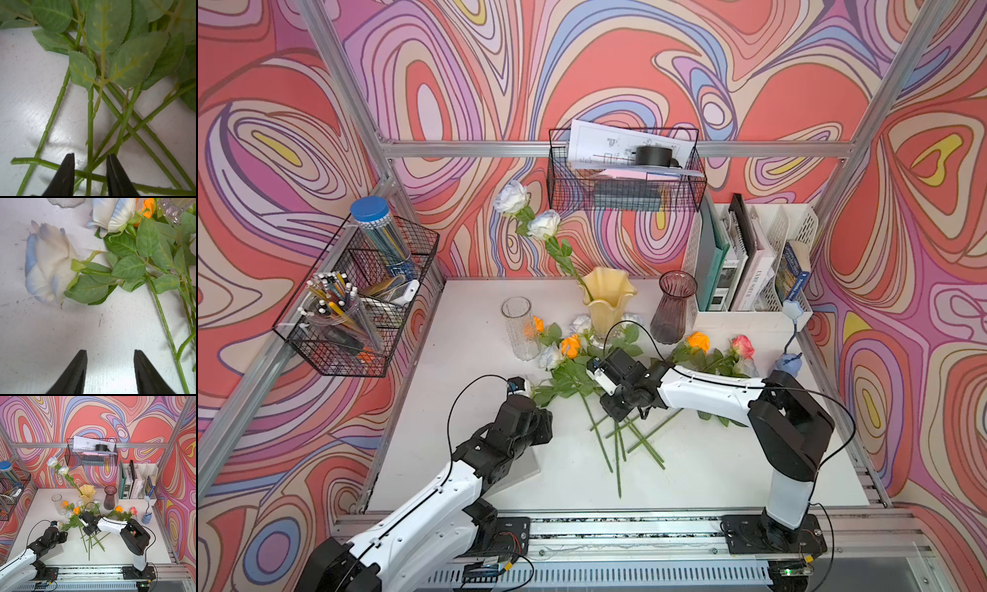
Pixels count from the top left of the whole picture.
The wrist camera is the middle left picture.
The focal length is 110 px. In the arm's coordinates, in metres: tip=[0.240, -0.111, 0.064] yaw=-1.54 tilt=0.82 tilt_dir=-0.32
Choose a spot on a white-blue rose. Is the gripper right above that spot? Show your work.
White-blue rose: pixel (47, 265)
Going straight down, the gripper lands at: (95, 347)
Gap right in the image ≈ -0.058 m
Gap up in the image ≈ 0.071 m
Image right, in the arm's axes = (cos(yaw), sin(yaw)) = (cos(-1.54), sin(-1.54)) = (0.031, -1.000)
Image up, in the arm's axes = (-sin(yaw), cos(yaw)) = (1.000, 0.031)
Move = gap right × image right + gap up × image up = -0.058 × (0.031, -1.000) + 0.071 × (1.000, 0.031) = (0.069, 0.060) m
New position = tip + move = (0.240, -0.111) + (0.069, 0.060) = (0.309, -0.051) m
Length of the move = √(0.069² + 0.060²) = 0.091 m
Lined up (within 0.02 m)? 0.091 ≥ 0.02, so no
